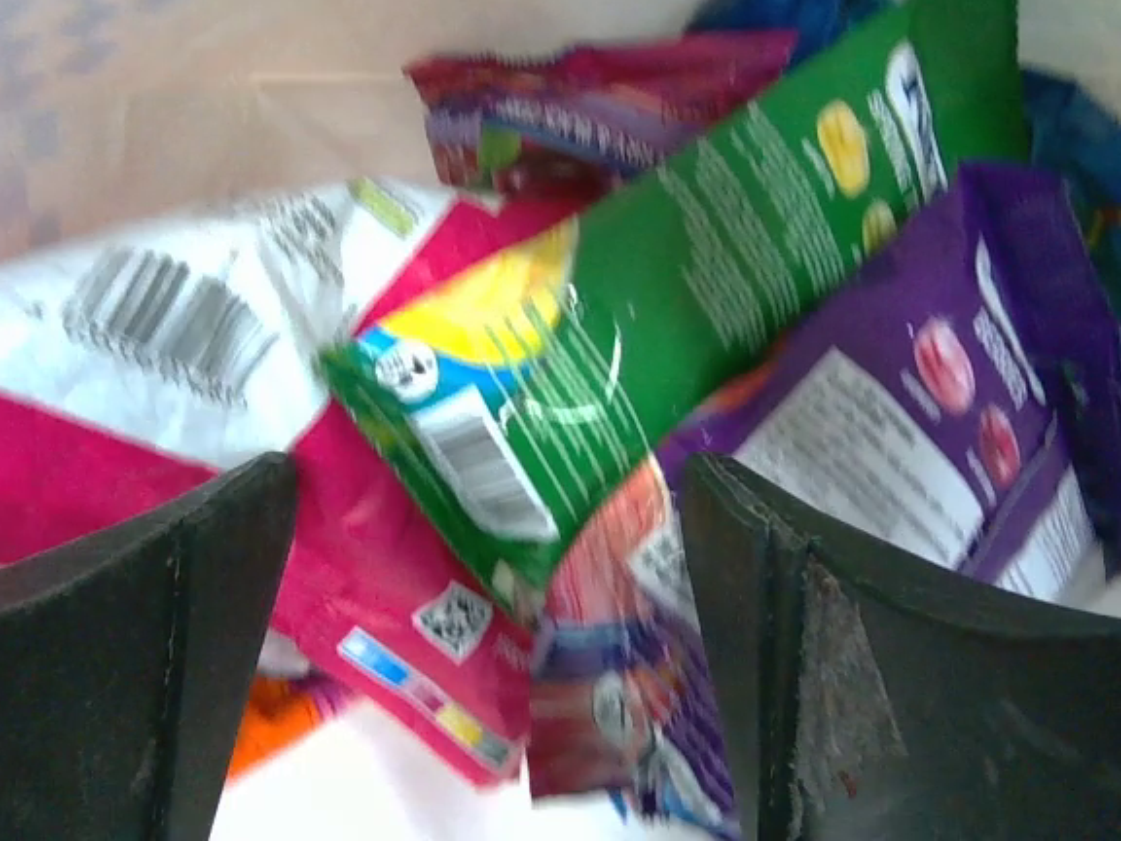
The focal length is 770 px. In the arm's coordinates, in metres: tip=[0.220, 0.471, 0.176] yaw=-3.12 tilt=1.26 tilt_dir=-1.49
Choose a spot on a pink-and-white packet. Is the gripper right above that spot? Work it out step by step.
Pink-and-white packet: pixel (121, 394)
Spot straight below the gripper: (489, 467)
Offset right in the picture ≈ -0.059 m
Offset up in the picture ≈ 0.008 m
Picture right, in the arm's axes = (cos(yaw), sin(yaw)) = (cos(-3.12), sin(-3.12)) = (-1.000, -0.022)
Picture up, in the arm's axes = (-sin(yaw), cos(yaw)) = (0.022, -1.000)
Move = offset right × picture right + offset up × picture up = -0.059 × (-1.000, -0.022) + 0.008 × (0.022, -1.000) = (0.059, -0.007) m
New position = tip + move = (0.220, 0.471) + (0.059, -0.007) = (0.279, 0.464) m
Distance to move = √(0.059² + (-0.007)²) = 0.059 m
Lined up (within 0.02 m)? 0.059 ≥ 0.02, so no
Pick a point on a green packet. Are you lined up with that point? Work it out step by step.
Green packet: pixel (744, 238)
Spot straight below the gripper: (489, 467)
Offset right in the picture ≈ 0.054 m
Offset up in the picture ≈ 0.046 m
Picture right, in the arm's axes = (cos(yaw), sin(yaw)) = (cos(-3.12), sin(-3.12)) = (-1.000, -0.022)
Picture up, in the arm's axes = (-sin(yaw), cos(yaw)) = (0.022, -1.000)
Move = offset right × picture right + offset up × picture up = 0.054 × (-1.000, -0.022) + 0.046 × (0.022, -1.000) = (-0.053, -0.047) m
New position = tip + move = (0.220, 0.471) + (-0.053, -0.047) = (0.167, 0.424) m
Distance to move = √((-0.053)² + (-0.047)²) = 0.071 m
Lined up (within 0.02 m)? 0.071 ≥ 0.02, so no
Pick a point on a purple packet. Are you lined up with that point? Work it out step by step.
Purple packet: pixel (939, 394)
Spot straight below the gripper: (489, 467)
Offset right in the picture ≈ 0.089 m
Offset up in the picture ≈ 0.014 m
Picture right, in the arm's axes = (cos(yaw), sin(yaw)) = (cos(-3.12), sin(-3.12)) = (-1.000, -0.022)
Picture up, in the arm's axes = (-sin(yaw), cos(yaw)) = (0.022, -1.000)
Move = offset right × picture right + offset up × picture up = 0.089 × (-1.000, -0.022) + 0.014 × (0.022, -1.000) = (-0.089, -0.016) m
New position = tip + move = (0.220, 0.471) + (-0.089, -0.016) = (0.131, 0.455) m
Distance to move = √((-0.089)² + (-0.016)²) = 0.090 m
Lined up (within 0.02 m)? 0.090 ≥ 0.02, so no
